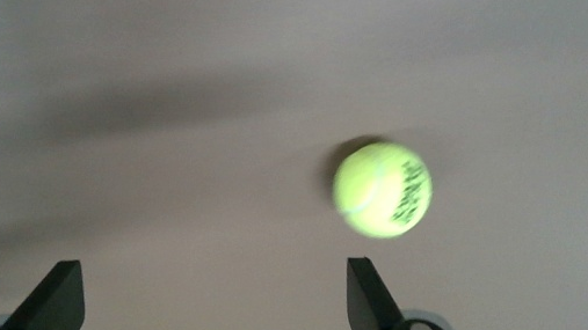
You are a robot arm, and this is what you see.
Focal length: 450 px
Need the left-right offset of the tennis ball at x=383, y=189 wrt the fingertips.
Options: 4.2 inches left | 4.2 inches right
4.2 inches right
Tell me whether the jaws would still fall short of the tennis ball at x=383, y=189 once pushed 2 inches along their axis.
Options: Yes | No
Yes
